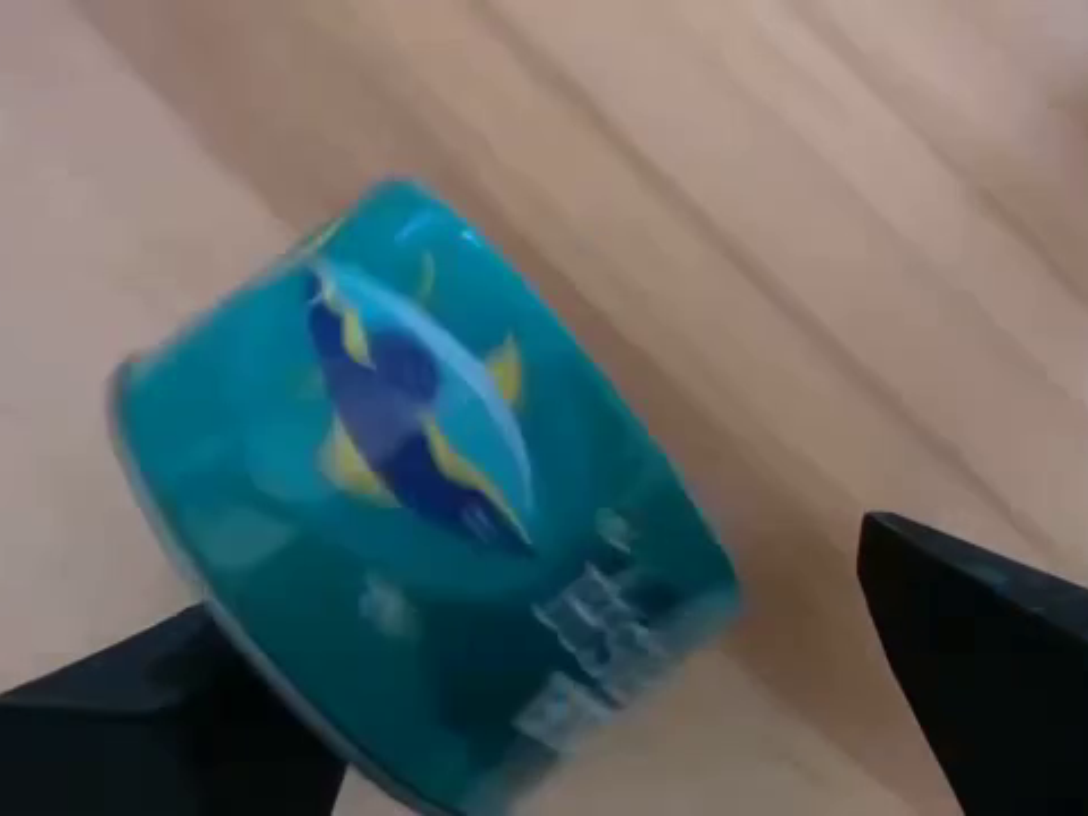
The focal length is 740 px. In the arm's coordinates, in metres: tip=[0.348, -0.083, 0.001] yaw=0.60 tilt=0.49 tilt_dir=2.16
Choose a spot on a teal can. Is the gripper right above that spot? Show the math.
Teal can: pixel (418, 499)
Spot straight below the gripper: (633, 536)
Error right in the image: about -0.023 m
Error up in the image: about 0.005 m
Image right, in the arm's axes = (cos(yaw), sin(yaw)) = (cos(0.60), sin(0.60)) = (0.825, 0.565)
Image up, in the arm's axes = (-sin(yaw), cos(yaw)) = (-0.565, 0.825)
Move = error right * image right + error up * image up = -0.023 * (0.825, 0.565) + 0.005 * (-0.565, 0.825) = (-0.022, -0.009) m
Target = tip + move = (0.348, -0.083) + (-0.022, -0.009) = (0.326, -0.092) m
Distance to move = sqrt((-0.022)^2 + (-0.009)^2) = 0.024 m
Lined up (within 0.02 m)? 0.024 >= 0.02, so no
